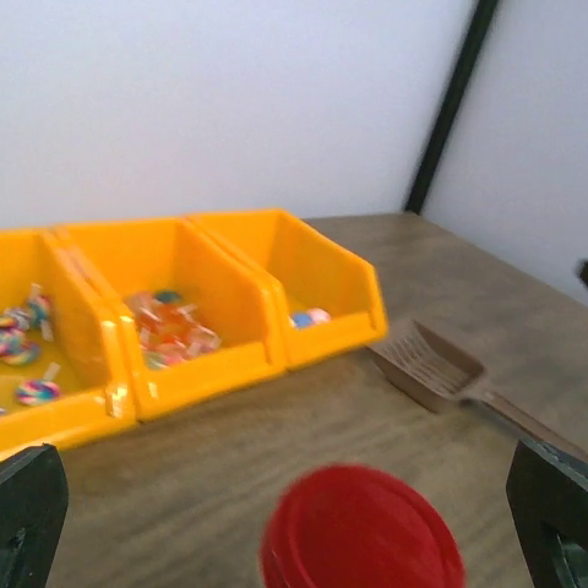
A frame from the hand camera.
What is the lateral distance, with direction, from the gripper tips to the rainbow swirl candy at <32, 392>? (in cm) Format: JSON Count right as positive. -> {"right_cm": -17.0}
How far is the brown plastic scoop from the end effector fingertips? (in cm) Format: JSON -> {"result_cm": 38.8}
Side offset from my fingertips to the red lid? (in cm) Format: JSON Count right as positive. -> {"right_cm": 2.1}
How far off is the red lid from whoever took this picture? (in cm) Format: JSON -> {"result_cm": 15.5}
